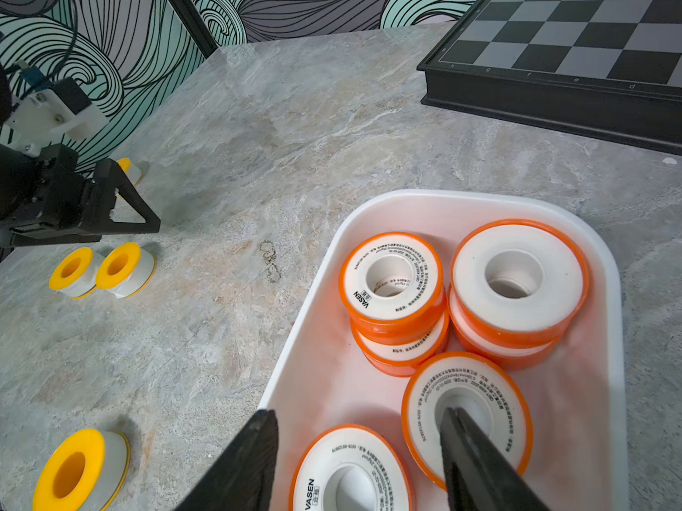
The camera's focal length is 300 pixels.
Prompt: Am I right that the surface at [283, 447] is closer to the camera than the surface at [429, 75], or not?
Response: yes

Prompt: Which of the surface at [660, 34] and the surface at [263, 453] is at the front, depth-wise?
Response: Should be the surface at [263, 453].

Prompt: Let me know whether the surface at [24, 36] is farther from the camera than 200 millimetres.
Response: yes

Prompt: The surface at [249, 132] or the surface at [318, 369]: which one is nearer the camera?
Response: Closer: the surface at [318, 369]

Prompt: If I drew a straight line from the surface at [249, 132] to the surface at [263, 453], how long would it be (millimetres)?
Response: Close to 450 millimetres.

